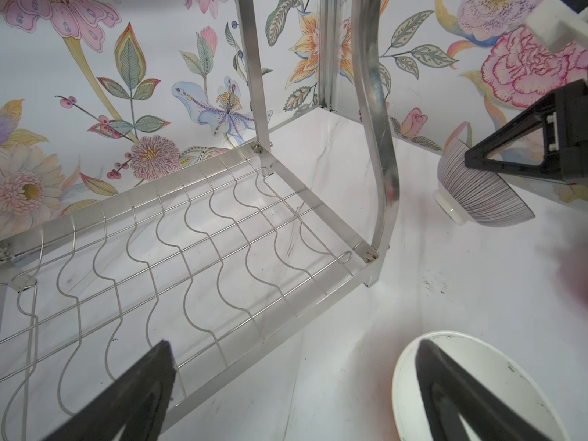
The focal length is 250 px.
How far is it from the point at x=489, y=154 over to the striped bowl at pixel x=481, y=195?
Close to 4.0 cm.
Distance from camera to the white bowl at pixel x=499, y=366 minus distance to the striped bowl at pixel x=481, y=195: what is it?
That's about -4.0 cm.
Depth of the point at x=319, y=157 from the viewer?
Looks like 50.1 cm.
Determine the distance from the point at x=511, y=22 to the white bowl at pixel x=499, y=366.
Roughly 46.9 cm in a straight line.
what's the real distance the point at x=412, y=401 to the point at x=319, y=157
It comes to 39.0 cm.
